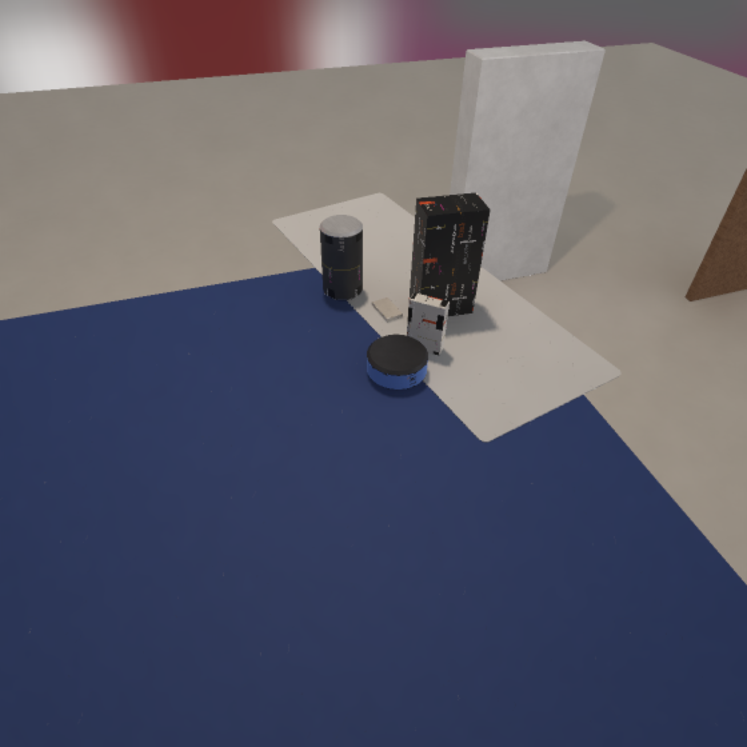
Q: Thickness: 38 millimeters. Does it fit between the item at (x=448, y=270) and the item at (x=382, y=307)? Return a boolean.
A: False
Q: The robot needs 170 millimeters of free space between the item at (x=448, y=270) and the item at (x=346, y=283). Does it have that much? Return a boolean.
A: False
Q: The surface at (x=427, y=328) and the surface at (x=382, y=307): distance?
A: About 123 millimeters
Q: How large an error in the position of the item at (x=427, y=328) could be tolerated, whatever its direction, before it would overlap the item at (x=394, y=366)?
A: About 12 millimeters
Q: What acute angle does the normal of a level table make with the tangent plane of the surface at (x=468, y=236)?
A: About 0 degrees
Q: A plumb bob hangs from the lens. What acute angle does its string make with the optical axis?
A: About 47 degrees
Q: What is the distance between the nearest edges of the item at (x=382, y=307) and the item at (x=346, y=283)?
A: About 29 millimeters
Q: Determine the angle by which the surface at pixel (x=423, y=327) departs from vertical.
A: About 0 degrees
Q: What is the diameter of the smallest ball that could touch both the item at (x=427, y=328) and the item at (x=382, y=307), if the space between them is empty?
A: About 52 millimeters
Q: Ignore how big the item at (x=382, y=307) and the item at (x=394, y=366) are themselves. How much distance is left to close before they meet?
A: About 69 millimeters
